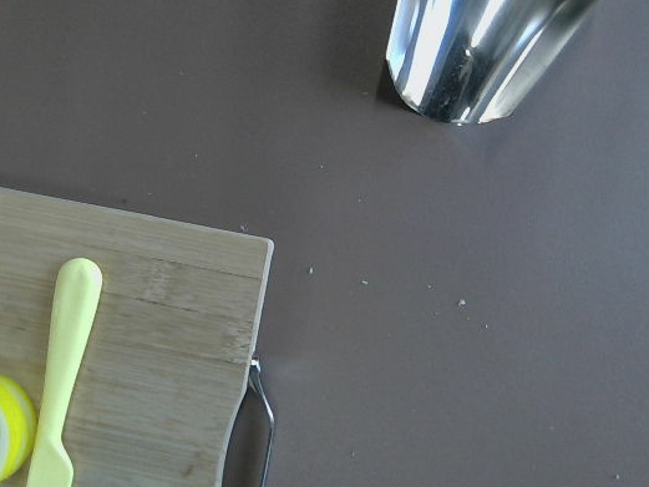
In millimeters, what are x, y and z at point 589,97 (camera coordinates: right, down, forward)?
(138, -76, 304)

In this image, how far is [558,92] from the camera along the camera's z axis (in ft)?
0.997

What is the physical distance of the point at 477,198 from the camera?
0.307 m

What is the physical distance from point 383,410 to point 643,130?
7.88 inches

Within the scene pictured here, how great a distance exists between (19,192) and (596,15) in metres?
0.315

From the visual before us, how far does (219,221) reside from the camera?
30.9 centimetres

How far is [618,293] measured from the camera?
1.014 feet

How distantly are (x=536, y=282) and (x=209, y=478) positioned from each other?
19.9 centimetres

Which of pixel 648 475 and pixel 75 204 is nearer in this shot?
pixel 75 204

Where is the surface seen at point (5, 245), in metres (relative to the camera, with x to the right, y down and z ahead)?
(-0.166, 0.001, 0.292)

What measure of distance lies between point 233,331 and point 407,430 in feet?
0.355

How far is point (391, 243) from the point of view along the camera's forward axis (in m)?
0.309

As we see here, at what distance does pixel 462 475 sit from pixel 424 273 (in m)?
0.110

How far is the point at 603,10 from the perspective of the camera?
0.989 feet

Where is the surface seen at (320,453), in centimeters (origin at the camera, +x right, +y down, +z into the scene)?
(-0.2, 11.4, 31.5)

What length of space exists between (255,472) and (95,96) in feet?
0.729

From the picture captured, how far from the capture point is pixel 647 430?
1.026ft

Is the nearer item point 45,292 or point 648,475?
point 45,292

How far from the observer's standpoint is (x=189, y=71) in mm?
305

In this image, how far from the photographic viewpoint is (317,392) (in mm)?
313
